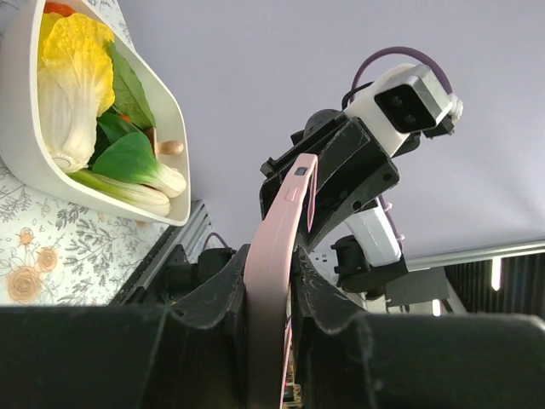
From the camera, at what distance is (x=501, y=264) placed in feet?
11.516

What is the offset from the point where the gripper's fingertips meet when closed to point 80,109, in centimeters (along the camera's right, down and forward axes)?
(-21.6, -13.0, 22.1)

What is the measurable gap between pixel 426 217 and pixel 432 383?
947 millimetres

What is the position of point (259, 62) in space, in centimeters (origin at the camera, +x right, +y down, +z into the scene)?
(-3.3, -33.4, 76.3)

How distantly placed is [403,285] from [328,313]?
111.9cm

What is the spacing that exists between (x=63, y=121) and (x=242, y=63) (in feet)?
1.654

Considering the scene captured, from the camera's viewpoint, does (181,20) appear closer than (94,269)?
No

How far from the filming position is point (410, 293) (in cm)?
109.5

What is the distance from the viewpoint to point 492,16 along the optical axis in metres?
0.675

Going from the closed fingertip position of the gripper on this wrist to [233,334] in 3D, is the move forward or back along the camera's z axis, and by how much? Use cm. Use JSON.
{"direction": "back", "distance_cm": 8.0}

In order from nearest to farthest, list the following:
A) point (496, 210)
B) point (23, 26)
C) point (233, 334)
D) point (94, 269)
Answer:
point (233, 334)
point (23, 26)
point (94, 269)
point (496, 210)

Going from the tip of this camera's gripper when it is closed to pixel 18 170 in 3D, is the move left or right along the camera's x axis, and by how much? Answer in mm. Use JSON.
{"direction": "left", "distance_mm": 281}

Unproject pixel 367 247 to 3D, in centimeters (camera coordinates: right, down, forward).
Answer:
(14.9, 6.3, 52.8)

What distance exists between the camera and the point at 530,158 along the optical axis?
0.793 meters

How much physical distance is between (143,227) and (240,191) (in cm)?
33.3

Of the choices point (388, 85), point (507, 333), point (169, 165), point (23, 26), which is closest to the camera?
point (507, 333)

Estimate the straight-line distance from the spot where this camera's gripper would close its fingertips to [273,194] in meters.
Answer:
0.142

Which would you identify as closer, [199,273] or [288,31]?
[199,273]

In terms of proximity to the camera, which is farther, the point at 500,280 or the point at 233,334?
the point at 500,280

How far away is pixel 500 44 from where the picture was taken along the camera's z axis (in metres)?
0.695

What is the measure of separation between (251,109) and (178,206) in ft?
1.043

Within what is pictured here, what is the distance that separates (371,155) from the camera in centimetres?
27.0

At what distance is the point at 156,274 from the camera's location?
24.35 inches

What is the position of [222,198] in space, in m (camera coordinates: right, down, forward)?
(-0.141, -0.024, 0.923)

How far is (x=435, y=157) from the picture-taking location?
81.4 cm

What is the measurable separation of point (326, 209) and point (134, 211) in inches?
12.40

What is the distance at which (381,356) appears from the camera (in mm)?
35
